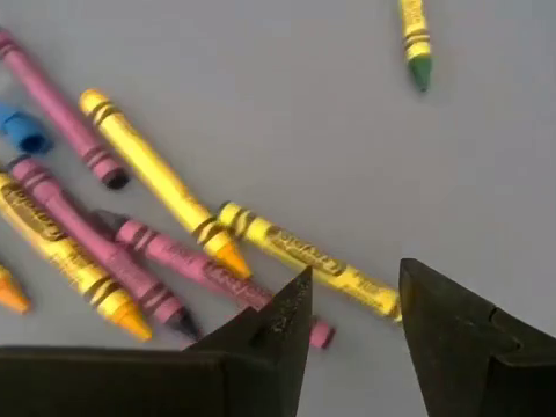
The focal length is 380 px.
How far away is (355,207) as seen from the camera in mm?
136

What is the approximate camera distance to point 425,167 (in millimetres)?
139

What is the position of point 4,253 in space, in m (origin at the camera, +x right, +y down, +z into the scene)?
(-0.093, 0.015, 0.136)

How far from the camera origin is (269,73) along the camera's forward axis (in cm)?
15.3

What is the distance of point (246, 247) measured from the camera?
5.22 inches

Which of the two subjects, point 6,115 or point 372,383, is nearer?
point 372,383

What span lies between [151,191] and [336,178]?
68 millimetres

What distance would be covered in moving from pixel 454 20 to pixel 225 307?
0.502ft

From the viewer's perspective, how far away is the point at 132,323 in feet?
0.399

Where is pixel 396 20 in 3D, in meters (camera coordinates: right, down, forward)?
(0.052, -0.082, 0.159)

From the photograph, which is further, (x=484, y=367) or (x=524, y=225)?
(x=524, y=225)

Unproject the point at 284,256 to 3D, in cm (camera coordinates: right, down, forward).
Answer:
(0.2, 1.6, 12.7)

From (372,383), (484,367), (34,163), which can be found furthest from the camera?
(34,163)

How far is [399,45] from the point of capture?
0.155 metres

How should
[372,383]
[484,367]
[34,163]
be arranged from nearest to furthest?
[484,367], [372,383], [34,163]

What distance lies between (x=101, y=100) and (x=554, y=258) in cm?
17.6

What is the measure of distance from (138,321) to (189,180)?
0.168 feet

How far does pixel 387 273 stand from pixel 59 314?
11.0cm

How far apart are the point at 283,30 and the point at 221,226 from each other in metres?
0.089

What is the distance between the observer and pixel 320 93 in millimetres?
150

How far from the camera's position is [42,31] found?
163mm

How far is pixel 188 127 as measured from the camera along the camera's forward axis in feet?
0.484
